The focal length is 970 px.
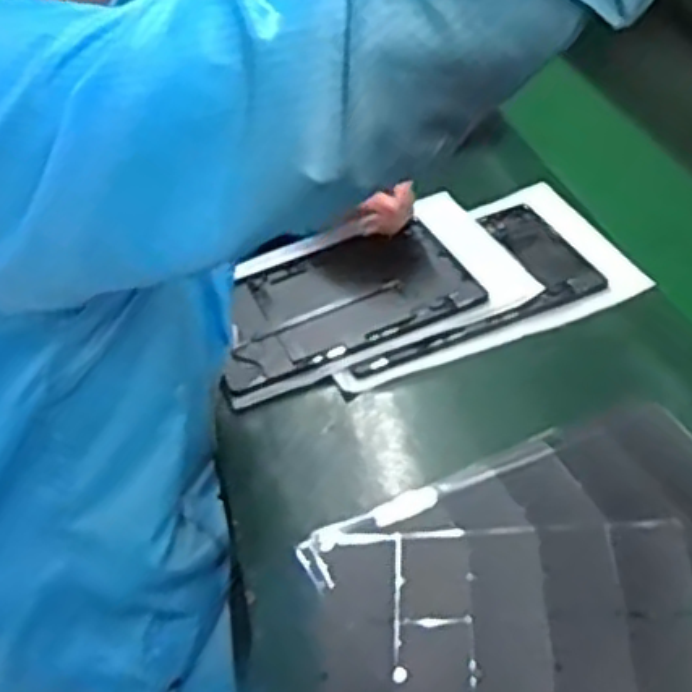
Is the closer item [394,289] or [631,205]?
[394,289]

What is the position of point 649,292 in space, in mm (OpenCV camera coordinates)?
(252, -45, 802)

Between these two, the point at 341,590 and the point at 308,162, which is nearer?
the point at 308,162

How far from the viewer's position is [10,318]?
0.59 metres

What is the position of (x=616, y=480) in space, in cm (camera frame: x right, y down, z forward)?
(18.5, 9.2, 66.5)

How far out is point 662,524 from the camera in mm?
632

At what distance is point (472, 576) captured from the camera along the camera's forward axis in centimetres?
62.0

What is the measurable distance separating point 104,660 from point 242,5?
1.644ft

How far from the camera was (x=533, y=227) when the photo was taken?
2.969 ft

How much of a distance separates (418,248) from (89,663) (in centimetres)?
44.6

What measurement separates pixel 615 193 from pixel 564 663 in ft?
1.76

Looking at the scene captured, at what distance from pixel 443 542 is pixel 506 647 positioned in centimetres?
9.1

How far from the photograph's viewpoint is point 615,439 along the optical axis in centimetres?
69.3

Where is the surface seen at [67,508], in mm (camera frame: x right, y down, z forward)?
(-190, 110, 666)

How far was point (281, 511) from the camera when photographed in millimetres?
684

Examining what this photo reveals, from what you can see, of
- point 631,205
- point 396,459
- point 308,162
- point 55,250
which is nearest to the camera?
point 308,162

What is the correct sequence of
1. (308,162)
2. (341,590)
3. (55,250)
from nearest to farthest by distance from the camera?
(308,162) < (55,250) < (341,590)

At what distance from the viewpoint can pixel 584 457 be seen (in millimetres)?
688

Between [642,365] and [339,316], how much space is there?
0.25m

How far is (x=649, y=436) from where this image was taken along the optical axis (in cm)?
69.0

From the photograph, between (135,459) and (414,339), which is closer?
(135,459)

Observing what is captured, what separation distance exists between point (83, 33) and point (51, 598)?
41.6 centimetres

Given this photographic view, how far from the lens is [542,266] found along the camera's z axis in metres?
0.86
